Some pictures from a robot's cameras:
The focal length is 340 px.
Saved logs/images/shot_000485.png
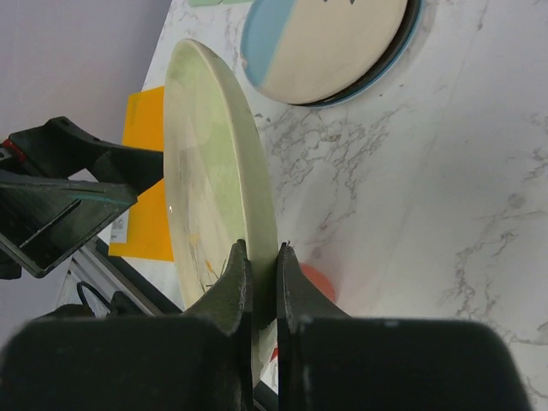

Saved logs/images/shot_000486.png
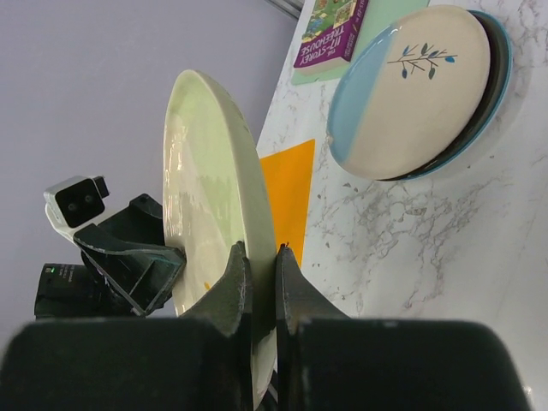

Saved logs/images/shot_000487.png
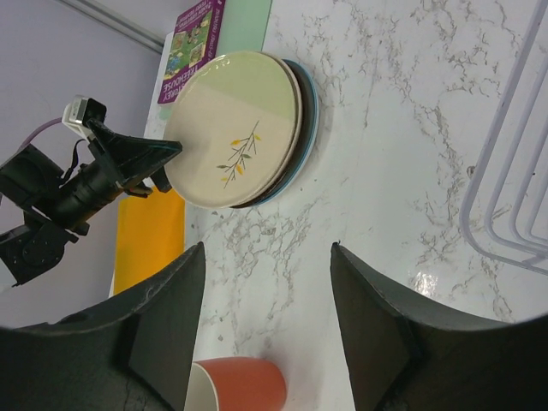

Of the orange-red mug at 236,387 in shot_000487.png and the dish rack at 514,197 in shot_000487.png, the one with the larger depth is the orange-red mug.
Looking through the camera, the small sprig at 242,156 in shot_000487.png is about 42.6 centimeters away.
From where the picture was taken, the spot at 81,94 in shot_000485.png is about 65.2 centimeters away.
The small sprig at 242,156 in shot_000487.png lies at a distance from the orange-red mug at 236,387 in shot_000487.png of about 26.0 centimeters.
